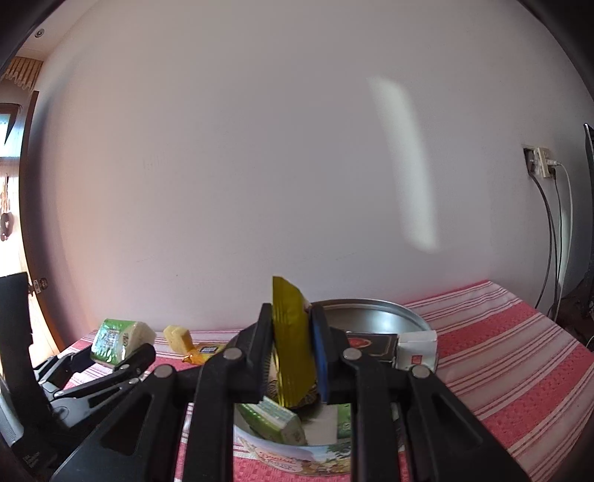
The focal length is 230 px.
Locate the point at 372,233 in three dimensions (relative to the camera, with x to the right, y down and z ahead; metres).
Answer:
(0.150, -0.035, 0.405)

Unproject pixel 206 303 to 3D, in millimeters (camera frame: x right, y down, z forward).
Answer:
(-188, 116, 480)

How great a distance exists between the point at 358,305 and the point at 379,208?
0.584 feet

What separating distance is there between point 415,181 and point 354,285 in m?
0.237

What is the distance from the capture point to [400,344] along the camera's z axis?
197 millimetres

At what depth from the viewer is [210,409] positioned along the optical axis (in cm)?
5.3

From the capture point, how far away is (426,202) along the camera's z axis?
1.247 ft

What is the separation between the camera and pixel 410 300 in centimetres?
42.8

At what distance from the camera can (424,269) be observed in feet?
1.344

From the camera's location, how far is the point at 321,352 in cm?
8.8

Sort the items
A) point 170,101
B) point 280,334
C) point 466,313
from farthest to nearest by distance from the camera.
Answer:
1. point 170,101
2. point 466,313
3. point 280,334

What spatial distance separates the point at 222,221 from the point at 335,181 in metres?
0.226

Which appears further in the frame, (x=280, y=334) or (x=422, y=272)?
(x=422, y=272)

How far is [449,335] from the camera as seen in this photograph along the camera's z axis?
11.07 inches

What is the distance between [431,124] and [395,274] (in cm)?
31.6

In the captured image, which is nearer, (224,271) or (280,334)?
(280,334)

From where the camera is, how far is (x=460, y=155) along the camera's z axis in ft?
1.138
